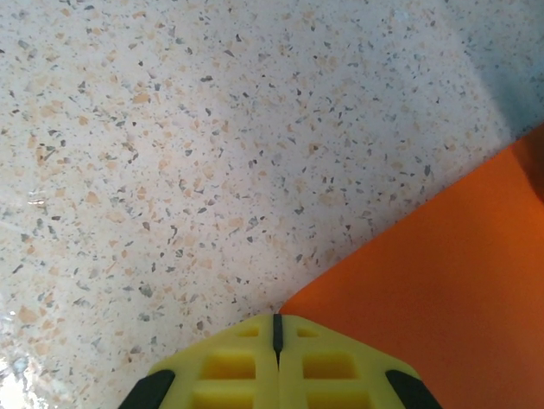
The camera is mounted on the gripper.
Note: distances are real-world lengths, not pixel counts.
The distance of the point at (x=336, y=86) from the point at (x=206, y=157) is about 62 millimeters.
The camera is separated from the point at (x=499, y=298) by 136 millimeters.
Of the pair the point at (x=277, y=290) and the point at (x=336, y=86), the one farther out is the point at (x=336, y=86).
